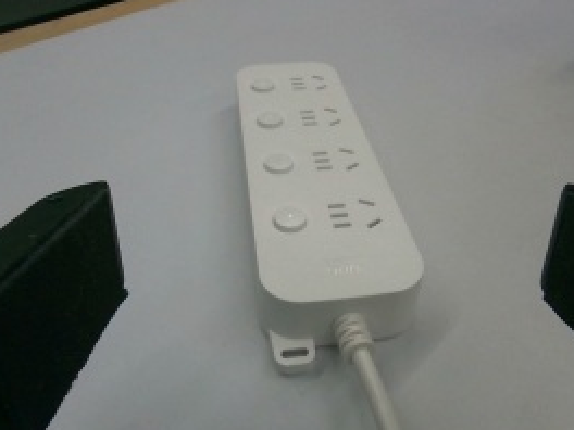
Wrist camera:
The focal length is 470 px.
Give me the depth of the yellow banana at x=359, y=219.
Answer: No yellow banana visible.
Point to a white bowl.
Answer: Not found.
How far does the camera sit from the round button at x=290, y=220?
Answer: 206 millimetres.
